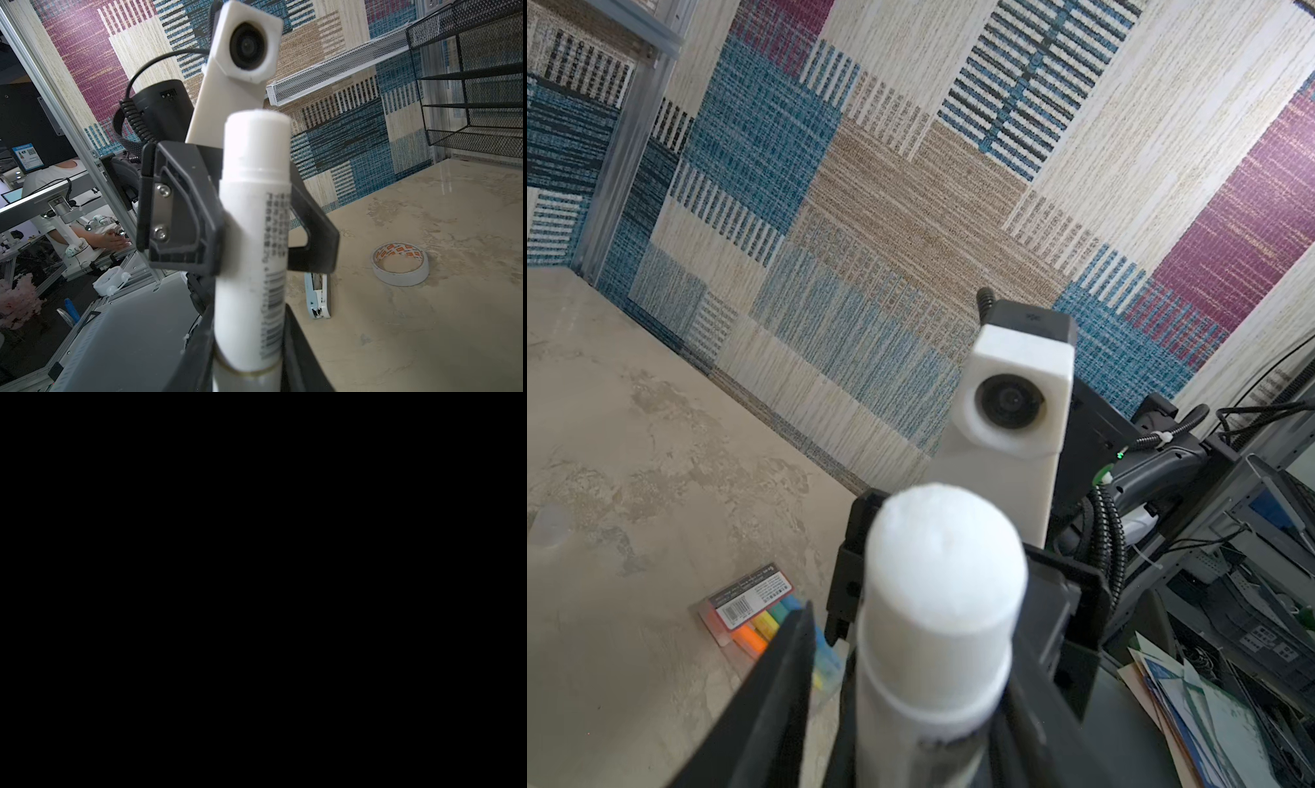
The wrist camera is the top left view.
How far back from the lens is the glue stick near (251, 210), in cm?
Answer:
6.1
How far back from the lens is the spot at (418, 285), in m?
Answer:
0.404
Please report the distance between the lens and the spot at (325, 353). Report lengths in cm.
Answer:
35.8
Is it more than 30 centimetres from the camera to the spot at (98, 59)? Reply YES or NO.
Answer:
YES.
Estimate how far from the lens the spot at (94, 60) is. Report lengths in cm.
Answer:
54.9
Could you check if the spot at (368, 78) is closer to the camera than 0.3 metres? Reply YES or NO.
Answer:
NO.
